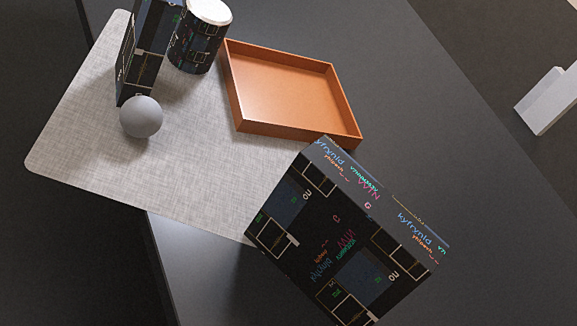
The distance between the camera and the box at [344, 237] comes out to 63.0 centimeters.
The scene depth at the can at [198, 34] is 83.0 centimeters.
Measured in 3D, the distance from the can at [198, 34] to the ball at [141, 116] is 18.6 centimeters.
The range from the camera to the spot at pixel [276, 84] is 97.2 centimeters.
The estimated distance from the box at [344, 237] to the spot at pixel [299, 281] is 10.7 centimeters.
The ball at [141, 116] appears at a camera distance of 71.4 centimeters.
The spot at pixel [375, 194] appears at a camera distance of 62.8 centimeters.
